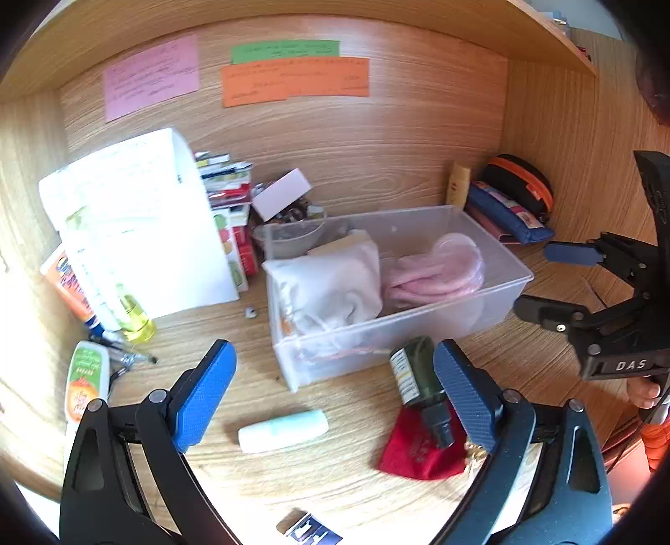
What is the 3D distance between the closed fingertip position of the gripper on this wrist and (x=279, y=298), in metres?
0.080

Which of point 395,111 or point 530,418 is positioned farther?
point 395,111

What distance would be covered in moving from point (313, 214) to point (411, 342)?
0.695 feet

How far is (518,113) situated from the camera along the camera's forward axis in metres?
0.341

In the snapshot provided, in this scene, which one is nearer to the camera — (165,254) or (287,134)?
(165,254)

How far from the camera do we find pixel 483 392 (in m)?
0.068

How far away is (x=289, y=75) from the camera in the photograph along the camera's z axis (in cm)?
26.7

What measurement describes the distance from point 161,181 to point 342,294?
177 millimetres

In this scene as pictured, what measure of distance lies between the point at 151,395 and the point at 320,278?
16.2 centimetres

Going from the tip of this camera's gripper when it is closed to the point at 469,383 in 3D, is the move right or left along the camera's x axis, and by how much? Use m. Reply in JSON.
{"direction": "right", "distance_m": 0.047}

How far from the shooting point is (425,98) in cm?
33.7

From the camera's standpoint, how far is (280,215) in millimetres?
318

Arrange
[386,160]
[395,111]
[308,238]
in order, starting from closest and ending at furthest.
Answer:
[308,238], [395,111], [386,160]

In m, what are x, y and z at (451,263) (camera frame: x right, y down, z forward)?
(0.115, -0.008, 0.238)

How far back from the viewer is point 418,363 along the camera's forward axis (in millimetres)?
182

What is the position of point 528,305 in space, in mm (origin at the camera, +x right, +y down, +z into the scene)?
(120, 21, 127)

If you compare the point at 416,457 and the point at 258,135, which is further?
the point at 258,135

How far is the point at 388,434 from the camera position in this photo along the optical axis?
0.576 feet

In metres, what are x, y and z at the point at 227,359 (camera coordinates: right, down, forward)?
(-0.046, 0.038, 0.100)

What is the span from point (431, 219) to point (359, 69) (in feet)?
0.793

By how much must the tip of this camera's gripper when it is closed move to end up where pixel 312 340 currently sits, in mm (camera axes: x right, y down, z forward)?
(-15, 11, 35)

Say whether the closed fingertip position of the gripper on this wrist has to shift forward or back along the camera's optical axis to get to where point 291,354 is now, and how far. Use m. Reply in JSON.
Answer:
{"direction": "forward", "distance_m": 0.038}

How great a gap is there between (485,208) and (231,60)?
0.460m

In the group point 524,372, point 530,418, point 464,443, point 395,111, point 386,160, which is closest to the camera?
point 530,418

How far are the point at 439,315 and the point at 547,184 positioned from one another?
1.206 feet

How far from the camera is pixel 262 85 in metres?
0.264

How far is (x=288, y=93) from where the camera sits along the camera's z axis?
28.3 centimetres
